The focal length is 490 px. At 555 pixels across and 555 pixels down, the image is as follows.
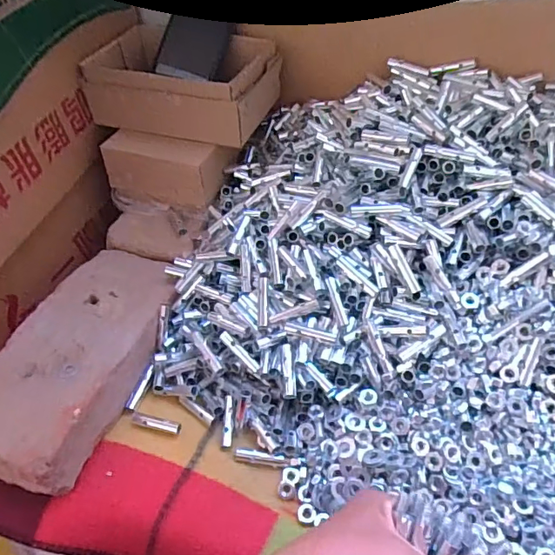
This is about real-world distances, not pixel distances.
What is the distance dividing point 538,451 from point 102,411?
1.103 ft

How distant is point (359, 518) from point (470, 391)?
0.496ft

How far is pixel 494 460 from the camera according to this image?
1.160ft

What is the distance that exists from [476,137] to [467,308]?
16.2cm

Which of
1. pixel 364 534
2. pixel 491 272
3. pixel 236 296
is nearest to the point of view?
pixel 364 534

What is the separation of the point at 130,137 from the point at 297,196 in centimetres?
20.5

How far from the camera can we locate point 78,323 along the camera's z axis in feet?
1.464

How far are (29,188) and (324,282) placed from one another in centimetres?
30.3

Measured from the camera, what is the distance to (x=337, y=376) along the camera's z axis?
394 mm

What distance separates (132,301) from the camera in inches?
18.34

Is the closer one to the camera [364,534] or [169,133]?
[364,534]

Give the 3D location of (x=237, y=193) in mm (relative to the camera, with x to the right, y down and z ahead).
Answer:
(-43, -91, 530)

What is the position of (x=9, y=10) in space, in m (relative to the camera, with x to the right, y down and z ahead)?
(-0.238, -0.237, 0.432)

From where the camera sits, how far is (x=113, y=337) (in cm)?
43.0

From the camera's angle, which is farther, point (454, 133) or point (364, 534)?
point (454, 133)

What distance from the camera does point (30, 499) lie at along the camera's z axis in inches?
15.18

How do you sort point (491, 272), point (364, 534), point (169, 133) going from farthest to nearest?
point (169, 133)
point (491, 272)
point (364, 534)

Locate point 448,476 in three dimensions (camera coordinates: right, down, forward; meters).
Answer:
(0.125, 0.146, 0.358)

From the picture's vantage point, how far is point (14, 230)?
1.541ft

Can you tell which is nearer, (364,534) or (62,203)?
(364,534)

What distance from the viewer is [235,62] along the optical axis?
1.745ft

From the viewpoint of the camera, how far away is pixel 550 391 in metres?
0.362

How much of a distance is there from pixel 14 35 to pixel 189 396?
35.4 centimetres
